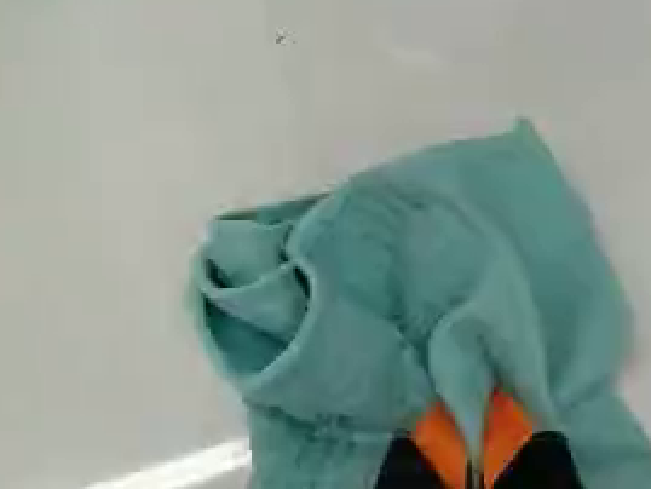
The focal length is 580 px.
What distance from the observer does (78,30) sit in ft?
1.07

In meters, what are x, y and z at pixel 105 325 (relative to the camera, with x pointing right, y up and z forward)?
(-0.084, -0.034, 0.258)

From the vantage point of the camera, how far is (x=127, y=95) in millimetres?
304

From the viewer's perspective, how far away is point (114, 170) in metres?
0.29

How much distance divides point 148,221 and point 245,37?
0.10 meters

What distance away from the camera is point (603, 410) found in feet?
0.61

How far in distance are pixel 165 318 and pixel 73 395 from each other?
0.04 meters

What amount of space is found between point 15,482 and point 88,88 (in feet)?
0.57

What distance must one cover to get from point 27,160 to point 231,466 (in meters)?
0.17

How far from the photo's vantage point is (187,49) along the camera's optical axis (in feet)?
1.01

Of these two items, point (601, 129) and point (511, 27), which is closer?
point (601, 129)

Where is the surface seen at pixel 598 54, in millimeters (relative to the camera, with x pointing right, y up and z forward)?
(127, 90, 261)

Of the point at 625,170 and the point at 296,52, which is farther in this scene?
the point at 296,52

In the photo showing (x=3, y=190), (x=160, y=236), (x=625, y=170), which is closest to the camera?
(x=625, y=170)

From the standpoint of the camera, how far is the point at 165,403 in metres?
0.24

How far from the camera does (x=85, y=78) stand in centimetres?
31.3

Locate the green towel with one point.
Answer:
(516, 260)

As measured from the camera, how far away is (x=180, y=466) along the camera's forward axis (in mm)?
227
